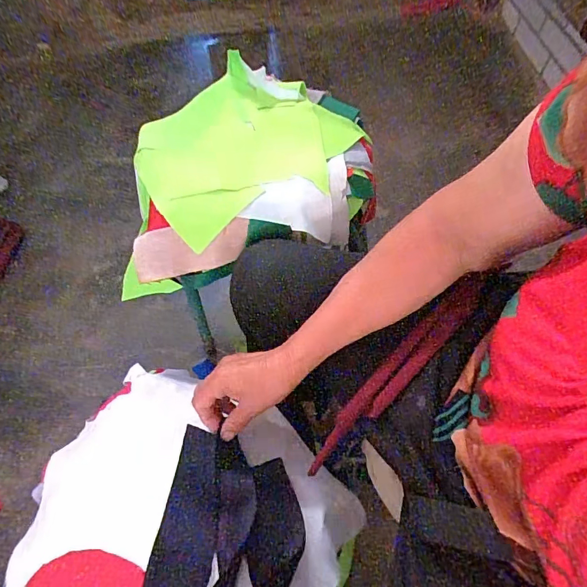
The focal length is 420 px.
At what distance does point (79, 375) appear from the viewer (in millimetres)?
971

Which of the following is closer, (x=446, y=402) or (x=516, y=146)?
(x=516, y=146)

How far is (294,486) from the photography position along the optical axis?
47.6 centimetres

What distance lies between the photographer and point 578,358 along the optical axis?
0.236 metres

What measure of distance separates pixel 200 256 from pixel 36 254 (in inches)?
35.74

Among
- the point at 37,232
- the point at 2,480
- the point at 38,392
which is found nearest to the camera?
the point at 2,480

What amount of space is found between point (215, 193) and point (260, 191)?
0.058m

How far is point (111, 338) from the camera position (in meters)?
0.994

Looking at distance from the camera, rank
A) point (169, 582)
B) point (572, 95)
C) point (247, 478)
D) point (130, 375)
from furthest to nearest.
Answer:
point (130, 375) → point (247, 478) → point (169, 582) → point (572, 95)

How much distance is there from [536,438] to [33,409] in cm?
100.2

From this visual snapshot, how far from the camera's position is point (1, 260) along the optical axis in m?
1.193

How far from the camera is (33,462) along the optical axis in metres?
0.867

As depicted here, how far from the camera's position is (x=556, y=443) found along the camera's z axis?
0.252 metres

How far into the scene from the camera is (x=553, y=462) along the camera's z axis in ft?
0.846

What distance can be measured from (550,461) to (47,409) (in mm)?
988

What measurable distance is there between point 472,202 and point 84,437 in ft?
1.749

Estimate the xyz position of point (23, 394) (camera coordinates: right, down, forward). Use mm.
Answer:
(-606, 228, 946)

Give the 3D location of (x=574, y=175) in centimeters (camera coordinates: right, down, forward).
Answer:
(16.9, -7.1, 25.3)

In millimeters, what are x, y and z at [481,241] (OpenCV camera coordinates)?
(175, -48, 391)

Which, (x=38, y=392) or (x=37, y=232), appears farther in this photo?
(x=37, y=232)

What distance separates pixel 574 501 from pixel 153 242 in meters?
0.492

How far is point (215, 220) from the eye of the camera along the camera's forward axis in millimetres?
537

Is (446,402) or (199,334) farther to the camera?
(199,334)
